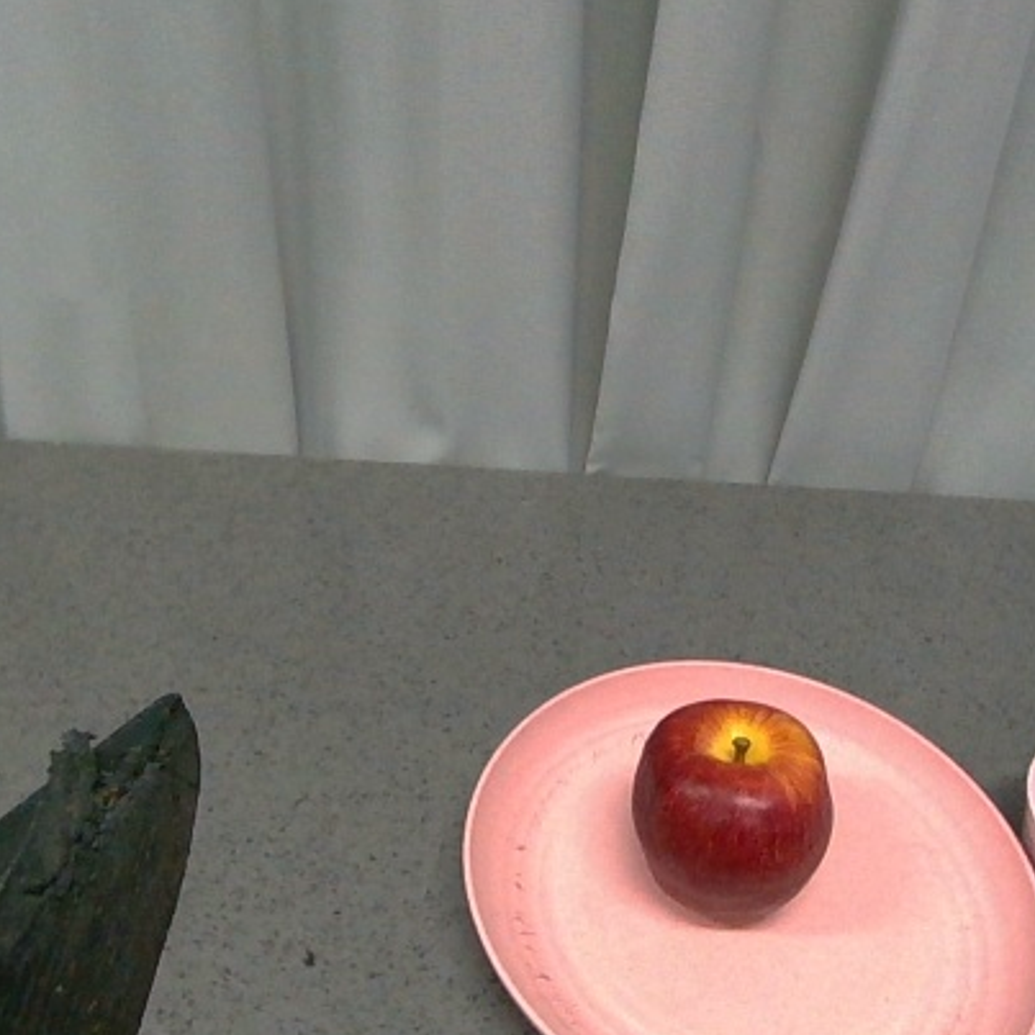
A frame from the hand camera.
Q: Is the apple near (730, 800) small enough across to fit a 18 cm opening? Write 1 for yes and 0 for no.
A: 1
